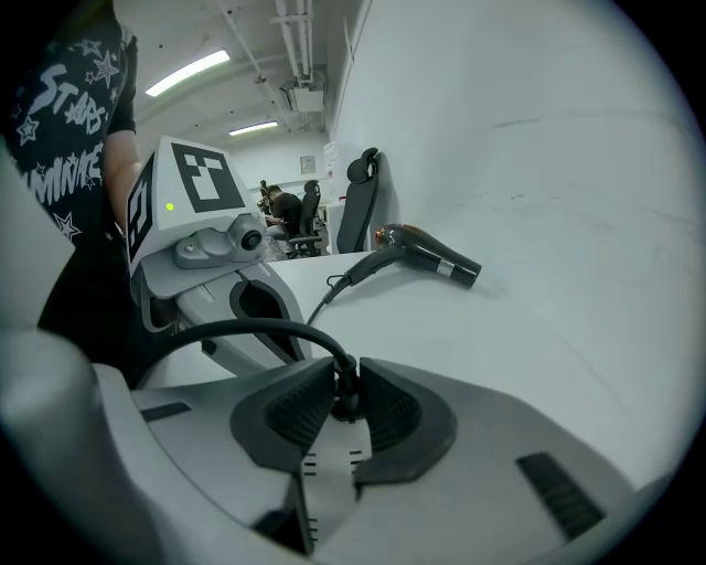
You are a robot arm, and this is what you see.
Question: distance camera the surface at column 286, row 295
Answer in centimeters.
Answer: The photo places the surface at column 286, row 295 at a depth of 14.3 centimeters.

Question: distance from the surface at column 502, row 326 to the surface at column 389, row 247? Answer in centimeters.
Answer: The actual distance between the surface at column 502, row 326 and the surface at column 389, row 247 is close to 24.8 centimeters.

Question: The surface at column 389, row 247 is how far from the camera? Answer in centimeters.
Answer: The camera sees the surface at column 389, row 247 at a depth of 34.5 centimeters.

